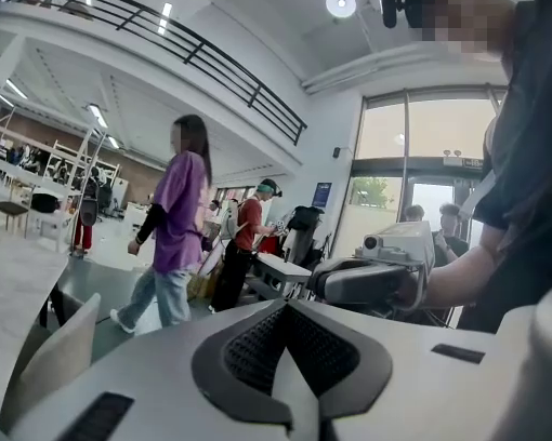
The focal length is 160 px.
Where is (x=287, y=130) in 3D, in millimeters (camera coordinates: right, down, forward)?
(232, -1954, 3258)

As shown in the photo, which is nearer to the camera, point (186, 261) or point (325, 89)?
point (186, 261)

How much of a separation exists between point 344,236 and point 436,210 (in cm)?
144.5

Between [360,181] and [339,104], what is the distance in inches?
76.40

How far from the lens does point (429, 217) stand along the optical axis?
5.690 feet

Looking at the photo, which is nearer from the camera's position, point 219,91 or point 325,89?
point 219,91

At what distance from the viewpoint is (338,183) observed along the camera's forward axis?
257.8cm

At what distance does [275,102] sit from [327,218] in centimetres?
262.6

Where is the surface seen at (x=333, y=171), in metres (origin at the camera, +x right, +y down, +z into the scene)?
(1.010, -0.865, 2.698)

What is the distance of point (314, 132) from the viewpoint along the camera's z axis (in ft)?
10.823

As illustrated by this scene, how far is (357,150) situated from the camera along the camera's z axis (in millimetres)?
2767

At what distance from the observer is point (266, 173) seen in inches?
157.40

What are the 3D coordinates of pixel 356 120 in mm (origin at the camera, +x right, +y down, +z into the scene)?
(1597, -2011, 2753)

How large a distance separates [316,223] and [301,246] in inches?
16.01

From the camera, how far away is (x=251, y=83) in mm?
2546

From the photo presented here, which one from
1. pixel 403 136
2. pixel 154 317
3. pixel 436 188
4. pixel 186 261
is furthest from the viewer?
pixel 403 136

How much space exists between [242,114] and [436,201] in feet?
10.343

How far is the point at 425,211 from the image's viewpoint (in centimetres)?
177.8

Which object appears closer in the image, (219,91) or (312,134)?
(219,91)

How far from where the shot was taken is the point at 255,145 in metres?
2.596

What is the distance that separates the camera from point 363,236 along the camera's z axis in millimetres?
2367

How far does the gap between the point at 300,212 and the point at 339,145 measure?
1530 millimetres

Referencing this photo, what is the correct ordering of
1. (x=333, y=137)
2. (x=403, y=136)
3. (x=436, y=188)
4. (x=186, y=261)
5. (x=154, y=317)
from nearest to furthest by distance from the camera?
(x=186, y=261) < (x=154, y=317) < (x=436, y=188) < (x=403, y=136) < (x=333, y=137)
